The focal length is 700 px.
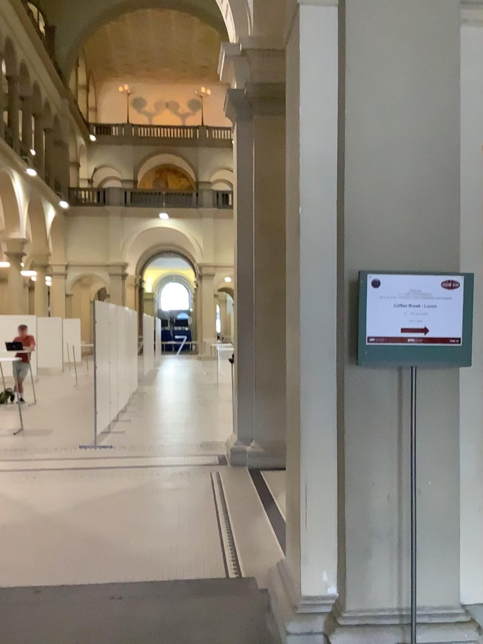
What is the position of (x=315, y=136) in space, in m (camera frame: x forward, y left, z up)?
(3.33, -0.35, 0.88)

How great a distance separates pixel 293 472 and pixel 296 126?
168cm

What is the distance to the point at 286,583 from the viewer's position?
3426mm

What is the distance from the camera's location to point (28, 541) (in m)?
4.69

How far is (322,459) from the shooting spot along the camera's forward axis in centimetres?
330

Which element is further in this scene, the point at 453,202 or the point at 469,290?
the point at 453,202

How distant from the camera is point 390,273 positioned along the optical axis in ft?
10.4

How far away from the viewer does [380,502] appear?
3194 millimetres

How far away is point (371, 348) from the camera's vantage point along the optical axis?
9.74 feet

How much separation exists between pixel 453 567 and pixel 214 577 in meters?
1.58

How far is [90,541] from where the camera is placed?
4717 mm

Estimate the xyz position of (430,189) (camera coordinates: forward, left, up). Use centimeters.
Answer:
(325, -88, 62)

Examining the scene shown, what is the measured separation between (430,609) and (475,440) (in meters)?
0.82

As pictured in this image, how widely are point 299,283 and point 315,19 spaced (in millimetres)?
1257

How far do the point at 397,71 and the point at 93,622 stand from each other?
3149mm

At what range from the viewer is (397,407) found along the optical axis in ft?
10.3

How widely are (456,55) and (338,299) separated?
1.30 m

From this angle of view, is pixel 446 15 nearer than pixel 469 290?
No

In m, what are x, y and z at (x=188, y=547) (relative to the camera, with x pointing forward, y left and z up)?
(4.67, 0.35, -1.51)

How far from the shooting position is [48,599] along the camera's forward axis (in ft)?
13.0
